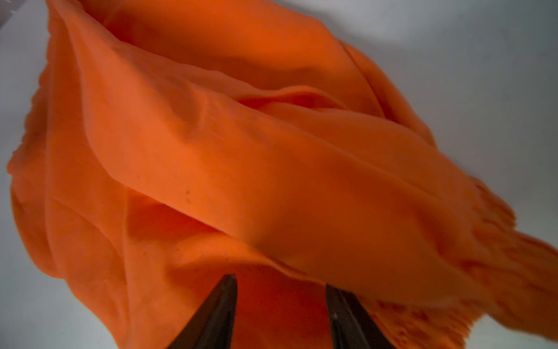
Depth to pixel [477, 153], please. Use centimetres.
10.9
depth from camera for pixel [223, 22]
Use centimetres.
14.2
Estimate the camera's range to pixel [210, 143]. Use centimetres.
9.9
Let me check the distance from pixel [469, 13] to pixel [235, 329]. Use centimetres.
19.0
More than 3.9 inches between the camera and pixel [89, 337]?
yes
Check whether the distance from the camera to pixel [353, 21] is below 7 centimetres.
no
